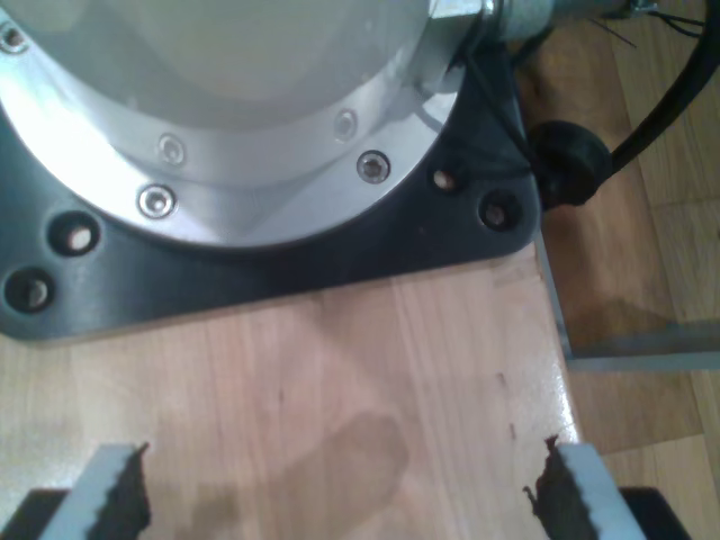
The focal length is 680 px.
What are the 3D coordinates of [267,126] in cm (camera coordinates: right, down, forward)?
(-1.4, -2.2, 10.3)

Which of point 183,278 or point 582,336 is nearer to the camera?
point 183,278

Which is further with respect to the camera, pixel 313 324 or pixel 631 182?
pixel 631 182

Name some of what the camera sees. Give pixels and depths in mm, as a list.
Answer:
- black plate (271, 249): 165 mm

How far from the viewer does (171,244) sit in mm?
169

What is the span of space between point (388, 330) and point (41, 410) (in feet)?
0.30

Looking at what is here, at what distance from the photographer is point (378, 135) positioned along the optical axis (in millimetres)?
129

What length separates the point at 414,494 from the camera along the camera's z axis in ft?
0.60

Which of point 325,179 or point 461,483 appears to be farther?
point 461,483

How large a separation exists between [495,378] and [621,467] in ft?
2.81

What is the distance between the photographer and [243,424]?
0.591 feet

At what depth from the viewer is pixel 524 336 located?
0.627 ft

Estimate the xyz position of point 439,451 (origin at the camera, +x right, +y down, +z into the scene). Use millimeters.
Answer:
(21, 47, 185)

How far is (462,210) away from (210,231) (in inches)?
2.70

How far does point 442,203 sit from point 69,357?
105mm

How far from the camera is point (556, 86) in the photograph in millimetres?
1090

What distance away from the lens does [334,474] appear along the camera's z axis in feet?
0.59

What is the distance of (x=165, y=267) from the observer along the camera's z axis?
6.71 inches
